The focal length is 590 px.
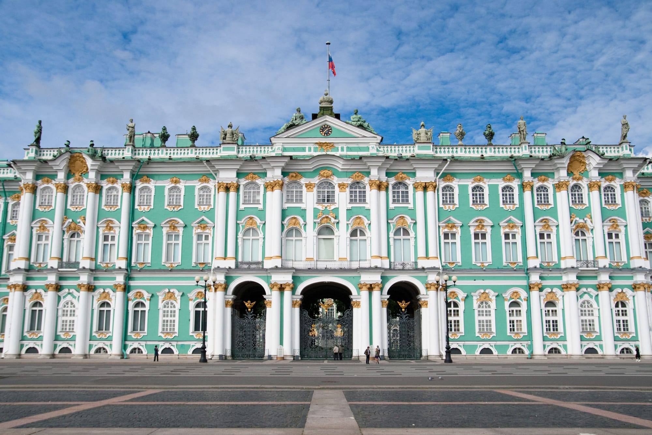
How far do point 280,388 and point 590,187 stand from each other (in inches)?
1394

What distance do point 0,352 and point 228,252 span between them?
1953cm

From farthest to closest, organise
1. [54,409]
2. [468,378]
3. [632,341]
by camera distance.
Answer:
1. [632,341]
2. [468,378]
3. [54,409]

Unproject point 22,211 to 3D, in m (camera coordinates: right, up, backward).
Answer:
(-24.27, 0.47, -46.88)

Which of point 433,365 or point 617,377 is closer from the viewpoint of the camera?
point 617,377

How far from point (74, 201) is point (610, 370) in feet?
131

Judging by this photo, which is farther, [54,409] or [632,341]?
[632,341]

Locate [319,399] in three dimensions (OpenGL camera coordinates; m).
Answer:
(-0.20, -5.33, -17.22)

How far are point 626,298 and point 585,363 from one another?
30.3ft

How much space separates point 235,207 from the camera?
46.2m

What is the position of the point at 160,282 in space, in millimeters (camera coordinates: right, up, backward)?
(-12918, -5040, -45844)

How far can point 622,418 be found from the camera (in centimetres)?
1379

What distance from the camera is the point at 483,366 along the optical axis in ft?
113

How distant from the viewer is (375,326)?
142 feet

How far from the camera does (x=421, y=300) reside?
44344mm

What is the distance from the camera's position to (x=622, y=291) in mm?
45062

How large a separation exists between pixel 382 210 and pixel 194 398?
98.1 feet

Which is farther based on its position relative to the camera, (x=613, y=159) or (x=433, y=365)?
(x=613, y=159)

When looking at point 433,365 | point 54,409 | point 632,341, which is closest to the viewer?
point 54,409

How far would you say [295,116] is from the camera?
52.0m

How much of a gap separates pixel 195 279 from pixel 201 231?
396cm

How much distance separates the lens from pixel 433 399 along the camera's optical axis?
1717cm

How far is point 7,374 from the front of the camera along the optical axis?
28.8 meters
